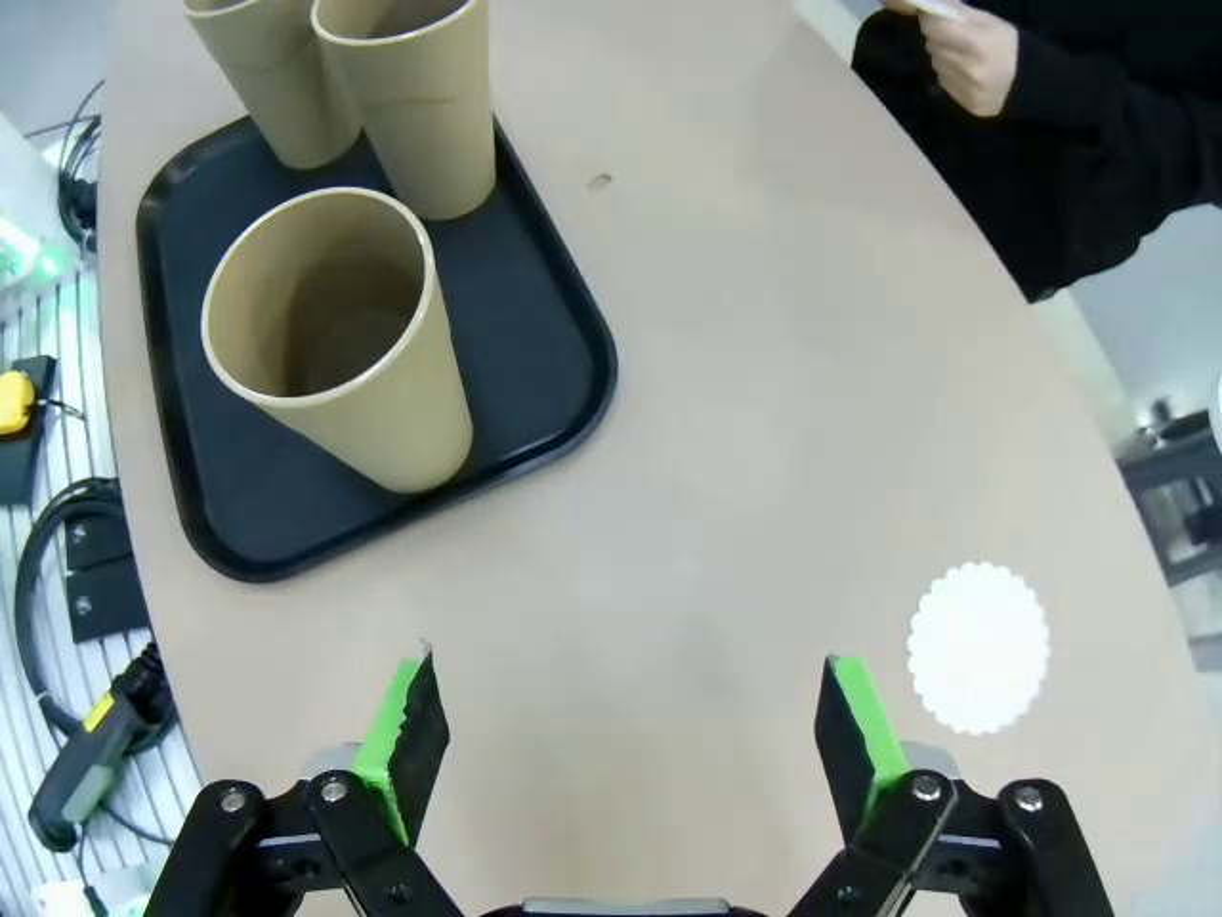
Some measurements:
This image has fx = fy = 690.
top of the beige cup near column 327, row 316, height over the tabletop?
6.4 in
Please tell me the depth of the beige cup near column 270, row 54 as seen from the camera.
11.6 in
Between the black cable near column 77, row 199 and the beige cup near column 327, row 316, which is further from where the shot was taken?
the black cable
